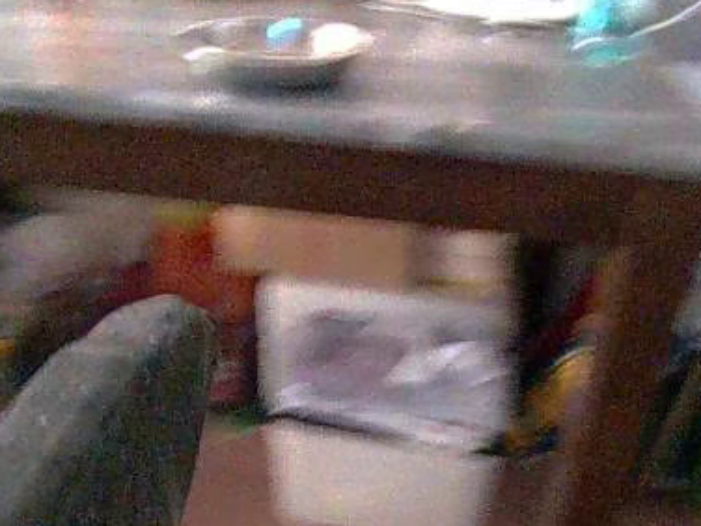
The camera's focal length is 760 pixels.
(1) What depth would a depth sensor at the camera report for the surface at (192, 32)? Tell me briefly.
Solution: The depth is 63.8 cm.
(2) What depth would a depth sensor at the camera report for the surface at (340, 133)? Tell me briefly.
Solution: The depth is 55.1 cm.
(3) What depth would a depth sensor at the camera report for the surface at (258, 47)? Tell me briefly.
Solution: The depth is 67.2 cm.
(4) What depth would a depth sensor at the camera report for the surface at (2, 103)? Tell me briefly.
Solution: The depth is 57.6 cm.
(5) What depth would a depth sensor at the camera report for the surface at (384, 15)? Tell me briefly.
Solution: The depth is 88.5 cm.
(6) What depth would a depth sensor at the camera report for the surface at (170, 275)? Tell me briefly.
Solution: The depth is 122.0 cm.
